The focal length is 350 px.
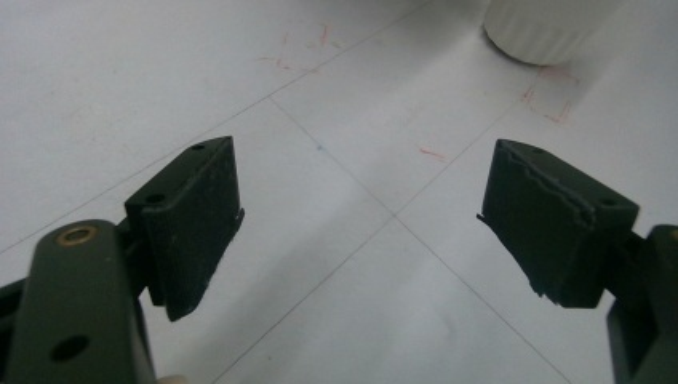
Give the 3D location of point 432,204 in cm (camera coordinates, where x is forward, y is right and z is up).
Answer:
(16.3, 4.4, -0.5)

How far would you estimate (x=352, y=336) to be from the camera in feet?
0.43

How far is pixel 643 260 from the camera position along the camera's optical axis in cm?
6.4

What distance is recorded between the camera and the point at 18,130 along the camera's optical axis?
0.521ft

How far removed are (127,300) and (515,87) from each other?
22.1cm

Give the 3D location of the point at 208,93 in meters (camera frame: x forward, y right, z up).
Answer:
(0.181, -0.068, 0.052)

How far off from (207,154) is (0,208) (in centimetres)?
11.5

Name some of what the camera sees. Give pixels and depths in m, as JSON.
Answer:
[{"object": "white cup", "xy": [547, 28], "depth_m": 0.189}]

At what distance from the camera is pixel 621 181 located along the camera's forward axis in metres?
0.18

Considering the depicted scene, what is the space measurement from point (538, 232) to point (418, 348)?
0.239 ft

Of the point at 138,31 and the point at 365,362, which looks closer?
the point at 365,362

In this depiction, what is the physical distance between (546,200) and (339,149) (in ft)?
0.36

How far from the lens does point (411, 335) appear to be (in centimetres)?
13.4

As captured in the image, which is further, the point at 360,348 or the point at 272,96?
the point at 272,96

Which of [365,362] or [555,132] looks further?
[555,132]

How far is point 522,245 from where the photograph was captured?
8.8 cm

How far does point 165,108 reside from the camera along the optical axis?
0.17 m

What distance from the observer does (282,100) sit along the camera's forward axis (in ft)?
0.60
